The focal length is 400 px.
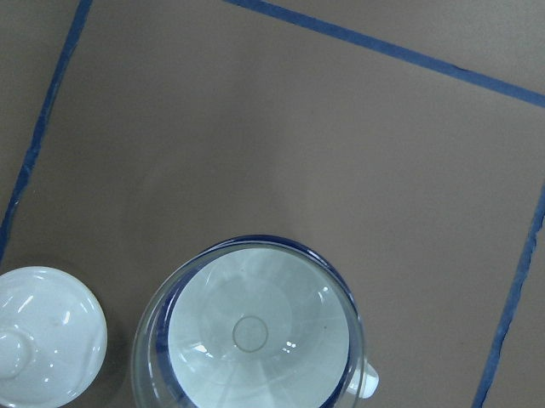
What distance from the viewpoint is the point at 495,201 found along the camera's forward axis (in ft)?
1.04

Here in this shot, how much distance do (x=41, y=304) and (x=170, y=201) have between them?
12.5cm

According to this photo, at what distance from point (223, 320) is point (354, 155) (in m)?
0.16

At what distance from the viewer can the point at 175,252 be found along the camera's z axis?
1.035 ft

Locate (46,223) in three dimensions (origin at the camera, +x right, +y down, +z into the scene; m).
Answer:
(-0.181, 0.014, 0.316)

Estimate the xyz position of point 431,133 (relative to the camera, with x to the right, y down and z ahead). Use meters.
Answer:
(0.127, -0.058, 0.317)

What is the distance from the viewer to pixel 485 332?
31.5 centimetres

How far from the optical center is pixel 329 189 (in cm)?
31.6

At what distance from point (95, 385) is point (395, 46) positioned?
364 millimetres

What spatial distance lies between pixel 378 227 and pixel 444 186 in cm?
6.2

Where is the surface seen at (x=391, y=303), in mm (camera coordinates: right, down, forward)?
(95, 79, 316)

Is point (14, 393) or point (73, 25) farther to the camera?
point (73, 25)

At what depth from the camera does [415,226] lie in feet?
1.04

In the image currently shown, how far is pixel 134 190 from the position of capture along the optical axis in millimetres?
316

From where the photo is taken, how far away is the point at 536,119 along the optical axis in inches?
12.50

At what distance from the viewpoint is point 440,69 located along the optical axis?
1.042 feet

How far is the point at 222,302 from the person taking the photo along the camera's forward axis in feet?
0.87

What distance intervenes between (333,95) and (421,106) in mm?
72

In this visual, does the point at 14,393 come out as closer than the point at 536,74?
Yes

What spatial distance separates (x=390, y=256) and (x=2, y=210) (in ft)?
1.02
